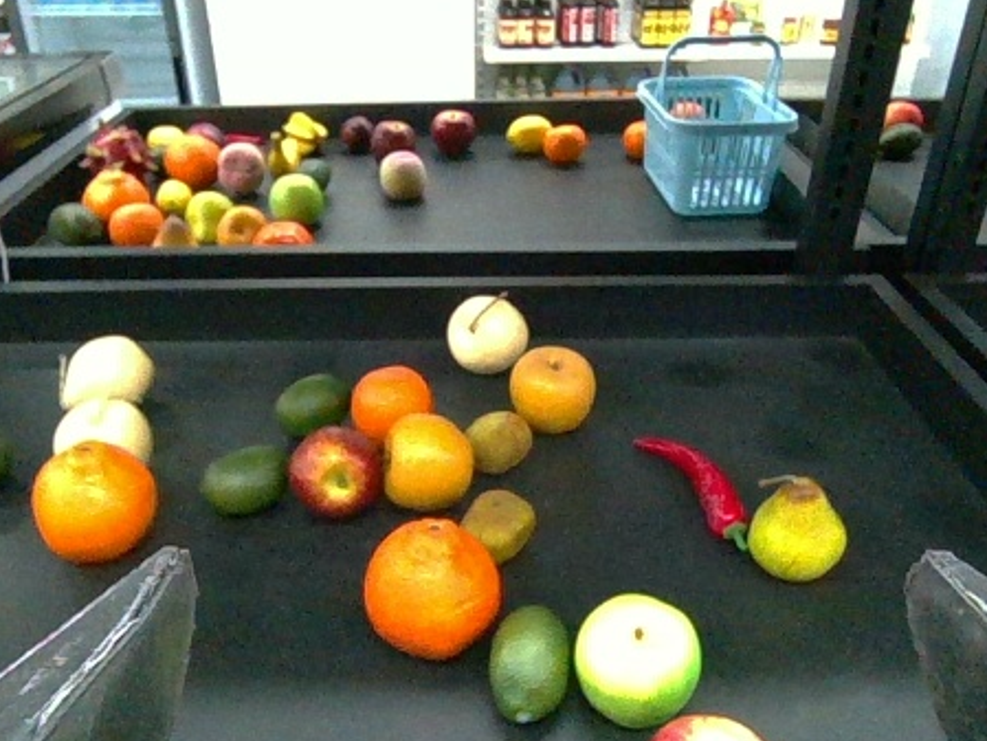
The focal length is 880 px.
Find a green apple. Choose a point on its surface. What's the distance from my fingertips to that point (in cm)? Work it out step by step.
Where the fingertips would meet: at (541, 582), depth ≈ 10.0 cm
Green apple: at (638, 660), depth ≈ 56.0 cm
Forward = object depth - fingertip depth = 56.0 - 10.0 = 46.0 cm
Right of the fingertips ≈ 9.9 cm
Down from the fingertips ≈ 15.4 cm
Total distance = √(forward² + right² + down²) = √(46.0² + 9.9² + 15.4²) = 49.5 cm
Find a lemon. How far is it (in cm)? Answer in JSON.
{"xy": [528, 133], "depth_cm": 181.2}
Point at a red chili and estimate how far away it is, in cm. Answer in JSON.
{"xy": [722, 502], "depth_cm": 75.0}
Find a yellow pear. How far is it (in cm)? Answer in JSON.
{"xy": [796, 533], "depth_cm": 67.7}
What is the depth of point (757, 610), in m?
0.67
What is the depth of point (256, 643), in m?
0.65
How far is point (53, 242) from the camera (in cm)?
130.7
